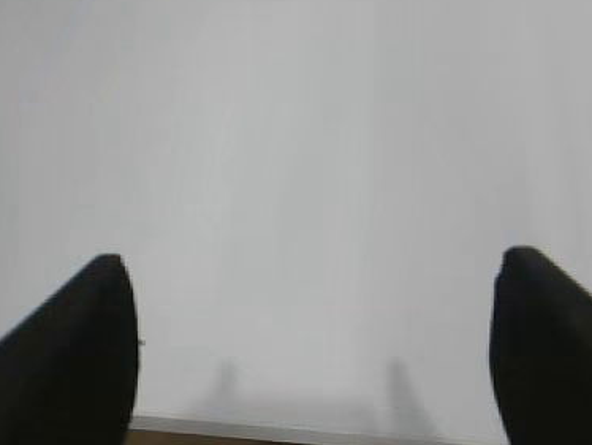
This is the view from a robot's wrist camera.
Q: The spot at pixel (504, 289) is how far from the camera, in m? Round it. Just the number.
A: 0.11
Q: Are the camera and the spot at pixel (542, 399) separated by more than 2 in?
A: yes
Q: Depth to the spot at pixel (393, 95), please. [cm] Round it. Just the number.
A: 33
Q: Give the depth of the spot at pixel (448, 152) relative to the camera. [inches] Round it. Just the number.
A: 12
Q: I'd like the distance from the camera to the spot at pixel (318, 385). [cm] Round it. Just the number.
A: 27
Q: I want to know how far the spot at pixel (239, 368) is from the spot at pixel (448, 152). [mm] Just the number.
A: 119
